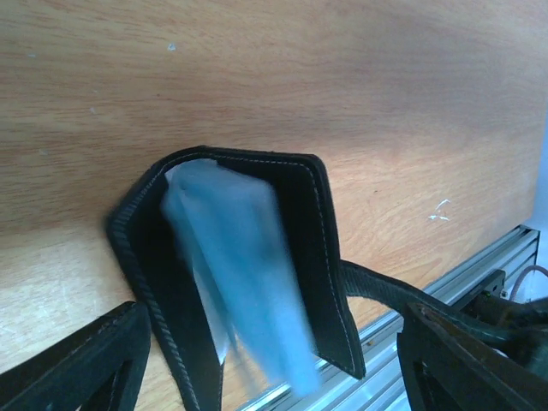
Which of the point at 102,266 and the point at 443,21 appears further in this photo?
the point at 443,21

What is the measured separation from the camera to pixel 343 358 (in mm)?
137

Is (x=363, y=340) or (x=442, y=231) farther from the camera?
(x=442, y=231)

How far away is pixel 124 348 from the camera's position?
83 millimetres

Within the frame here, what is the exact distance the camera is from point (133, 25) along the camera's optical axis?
134 mm

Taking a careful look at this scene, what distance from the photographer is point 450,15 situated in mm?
298

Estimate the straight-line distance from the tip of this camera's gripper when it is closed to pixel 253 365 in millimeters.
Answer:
127

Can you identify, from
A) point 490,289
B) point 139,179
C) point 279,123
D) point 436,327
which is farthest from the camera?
point 490,289

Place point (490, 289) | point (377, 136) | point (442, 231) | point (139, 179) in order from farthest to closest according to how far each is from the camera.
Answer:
point (490, 289), point (442, 231), point (377, 136), point (139, 179)

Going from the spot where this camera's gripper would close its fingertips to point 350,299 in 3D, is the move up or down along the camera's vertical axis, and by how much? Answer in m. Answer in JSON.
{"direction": "down", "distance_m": 0.041}

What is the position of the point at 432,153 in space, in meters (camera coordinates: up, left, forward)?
(0.046, -0.151, 0.312)

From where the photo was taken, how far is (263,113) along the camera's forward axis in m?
0.182

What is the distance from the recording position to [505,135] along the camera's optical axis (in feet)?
1.428

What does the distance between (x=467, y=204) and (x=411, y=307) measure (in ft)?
1.157

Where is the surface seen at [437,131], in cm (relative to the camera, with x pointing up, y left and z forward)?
(6.7, -15.5, 31.2)

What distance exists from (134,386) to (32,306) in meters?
0.065

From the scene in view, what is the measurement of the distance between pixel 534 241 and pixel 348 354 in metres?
0.673

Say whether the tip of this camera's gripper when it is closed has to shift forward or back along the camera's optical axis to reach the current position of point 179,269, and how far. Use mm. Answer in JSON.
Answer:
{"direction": "forward", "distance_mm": 48}

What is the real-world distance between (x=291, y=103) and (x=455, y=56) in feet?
0.720

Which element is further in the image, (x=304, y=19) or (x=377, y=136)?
(x=377, y=136)

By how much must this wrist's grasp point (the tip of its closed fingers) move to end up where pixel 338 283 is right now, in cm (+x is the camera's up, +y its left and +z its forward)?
(0.5, -2.3, 2.3)

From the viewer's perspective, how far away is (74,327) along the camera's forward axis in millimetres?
136

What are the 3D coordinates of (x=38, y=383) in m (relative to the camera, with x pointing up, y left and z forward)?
(-0.030, 0.039, 0.056)

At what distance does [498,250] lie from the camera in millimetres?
493

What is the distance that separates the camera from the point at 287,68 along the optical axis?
187mm

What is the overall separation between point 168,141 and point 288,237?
7.2 centimetres

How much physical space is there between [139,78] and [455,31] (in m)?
0.302
